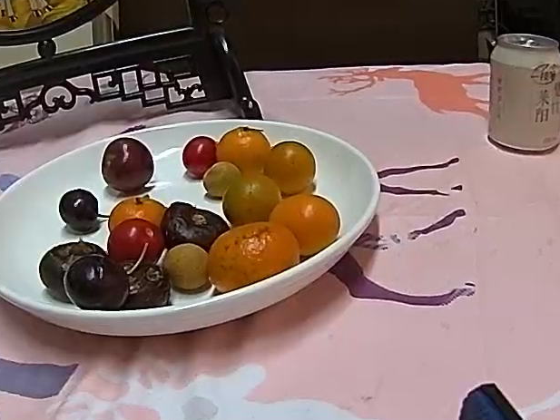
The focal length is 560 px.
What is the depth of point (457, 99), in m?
0.54
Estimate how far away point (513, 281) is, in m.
0.28
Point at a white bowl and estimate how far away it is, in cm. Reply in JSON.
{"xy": [21, 225], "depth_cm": 37.0}
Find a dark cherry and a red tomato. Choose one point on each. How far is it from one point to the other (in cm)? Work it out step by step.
Dark cherry: at (127, 163), depth: about 40.3 cm
Red tomato: at (137, 237), depth: about 30.1 cm
Difference in the image plane: about 5.9 cm
Depth difference = 40.3 - 30.1 = 10.2 cm
Straight-line distance = sqrt(difference in the image plane^2 + depth difference^2) = sqrt(5.9^2 + 10.2^2) = 11.8 cm
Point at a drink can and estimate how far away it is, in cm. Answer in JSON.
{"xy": [525, 85], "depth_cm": 38.7}
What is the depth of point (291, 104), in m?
0.57
